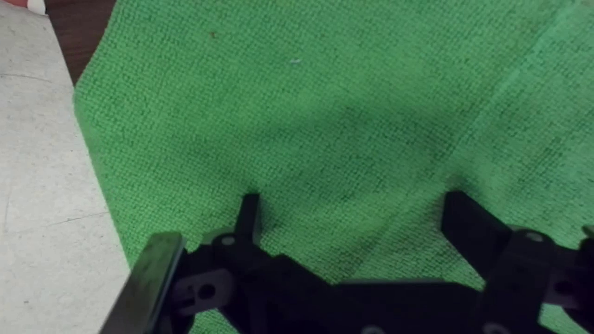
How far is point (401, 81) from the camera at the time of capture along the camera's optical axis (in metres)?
0.130

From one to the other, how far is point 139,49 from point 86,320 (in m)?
1.117

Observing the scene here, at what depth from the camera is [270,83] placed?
0.434 feet

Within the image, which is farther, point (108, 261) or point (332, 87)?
point (108, 261)

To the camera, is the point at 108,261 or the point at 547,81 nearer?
the point at 547,81

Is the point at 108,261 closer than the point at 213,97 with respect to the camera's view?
No

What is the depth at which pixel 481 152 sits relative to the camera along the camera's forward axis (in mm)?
135

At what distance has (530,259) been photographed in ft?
0.317

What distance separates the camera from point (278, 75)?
0.431ft

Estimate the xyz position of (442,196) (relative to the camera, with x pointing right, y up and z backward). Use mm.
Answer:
(60, -12, -141)

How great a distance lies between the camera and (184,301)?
11.0 cm

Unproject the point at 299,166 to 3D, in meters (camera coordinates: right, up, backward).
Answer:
(0.001, 0.001, -0.140)

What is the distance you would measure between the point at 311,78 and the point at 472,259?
9.5 cm

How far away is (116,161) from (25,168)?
940mm

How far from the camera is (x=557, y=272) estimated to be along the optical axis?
0.362 ft

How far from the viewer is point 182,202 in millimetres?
148

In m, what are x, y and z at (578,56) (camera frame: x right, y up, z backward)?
(0.103, 0.041, -0.125)

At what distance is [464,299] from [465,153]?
0.218ft

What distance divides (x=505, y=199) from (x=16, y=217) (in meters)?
1.130

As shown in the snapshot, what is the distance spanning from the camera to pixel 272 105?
0.134 meters

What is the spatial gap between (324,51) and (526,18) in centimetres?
7.4
